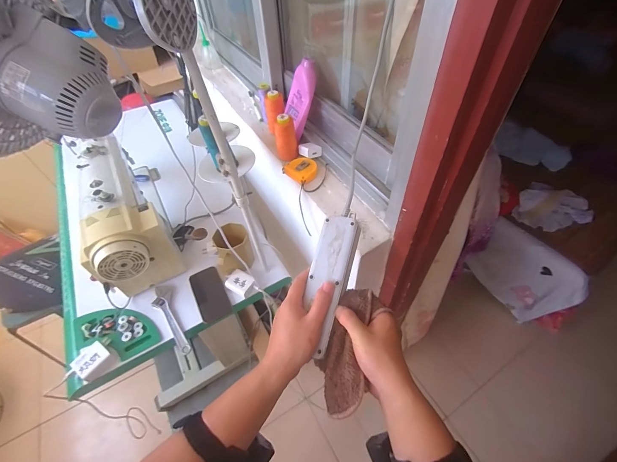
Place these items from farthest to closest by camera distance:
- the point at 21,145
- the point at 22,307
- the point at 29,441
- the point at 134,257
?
the point at 29,441, the point at 22,307, the point at 134,257, the point at 21,145

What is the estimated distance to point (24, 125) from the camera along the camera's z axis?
37.6 centimetres

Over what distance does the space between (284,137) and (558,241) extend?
1.19 m

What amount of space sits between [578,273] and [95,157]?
5.438 feet

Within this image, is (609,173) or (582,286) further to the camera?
(609,173)

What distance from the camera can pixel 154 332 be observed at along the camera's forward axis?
2.279ft

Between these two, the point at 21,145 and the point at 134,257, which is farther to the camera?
the point at 134,257

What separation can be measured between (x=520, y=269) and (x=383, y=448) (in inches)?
50.50

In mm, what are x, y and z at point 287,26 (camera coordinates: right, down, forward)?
(-53, -516, 732)

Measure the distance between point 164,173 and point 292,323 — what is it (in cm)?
93.7

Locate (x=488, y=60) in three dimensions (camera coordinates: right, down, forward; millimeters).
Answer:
(197, -187, 311)

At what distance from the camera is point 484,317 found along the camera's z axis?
139.4 centimetres

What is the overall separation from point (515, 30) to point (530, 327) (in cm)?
146.3

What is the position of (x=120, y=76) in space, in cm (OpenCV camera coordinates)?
(-90.0, -74.4, 142.2)

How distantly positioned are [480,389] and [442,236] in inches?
40.67

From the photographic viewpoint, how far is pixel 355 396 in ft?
1.11

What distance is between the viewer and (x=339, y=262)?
16.31 inches

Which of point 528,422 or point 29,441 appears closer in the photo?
point 528,422

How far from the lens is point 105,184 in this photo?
725 mm

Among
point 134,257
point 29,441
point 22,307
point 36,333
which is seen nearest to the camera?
point 134,257

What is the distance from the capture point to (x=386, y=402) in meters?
0.33

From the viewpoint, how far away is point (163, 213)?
3.033 feet

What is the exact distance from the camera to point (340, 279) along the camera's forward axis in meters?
0.41
